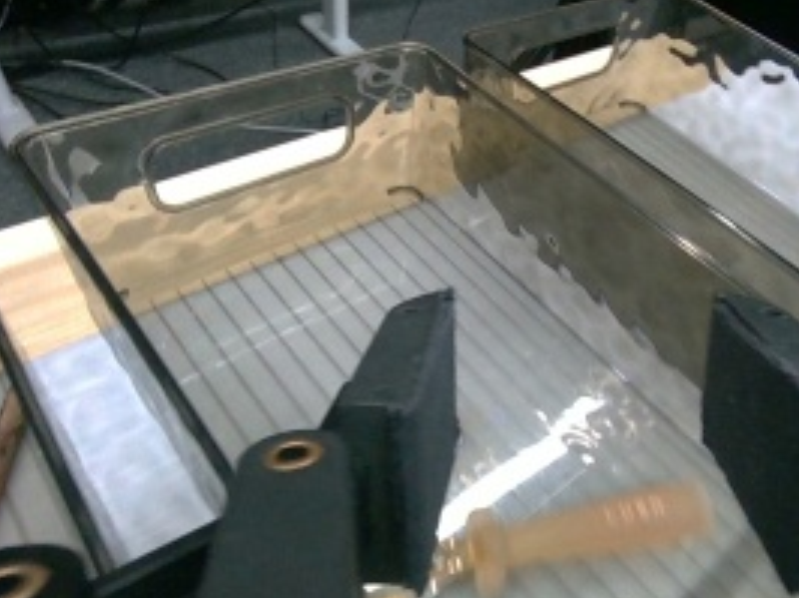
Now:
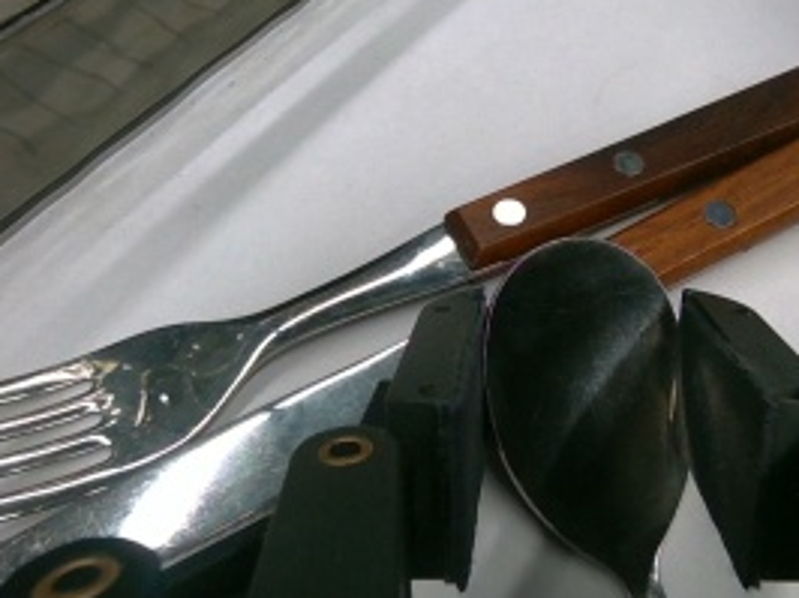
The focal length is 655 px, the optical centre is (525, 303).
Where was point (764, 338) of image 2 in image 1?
on the gripper
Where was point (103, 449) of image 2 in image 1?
out of view
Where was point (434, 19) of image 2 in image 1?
out of view
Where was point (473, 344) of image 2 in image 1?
on the gripper
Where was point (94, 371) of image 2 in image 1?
out of view
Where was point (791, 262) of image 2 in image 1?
out of view
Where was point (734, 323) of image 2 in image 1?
on the gripper
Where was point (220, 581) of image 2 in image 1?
on the gripper
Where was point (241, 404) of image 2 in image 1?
out of view
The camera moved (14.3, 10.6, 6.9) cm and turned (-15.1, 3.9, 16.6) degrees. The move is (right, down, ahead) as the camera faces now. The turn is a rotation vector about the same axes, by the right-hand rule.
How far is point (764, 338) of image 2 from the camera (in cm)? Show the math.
In image 1: it moves with the camera, so can't triangulate
Depth by eye ≈ 8.1 cm
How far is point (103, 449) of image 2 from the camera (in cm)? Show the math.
In image 1: out of view, so can't triangulate
Depth by eye ≈ 10.2 cm
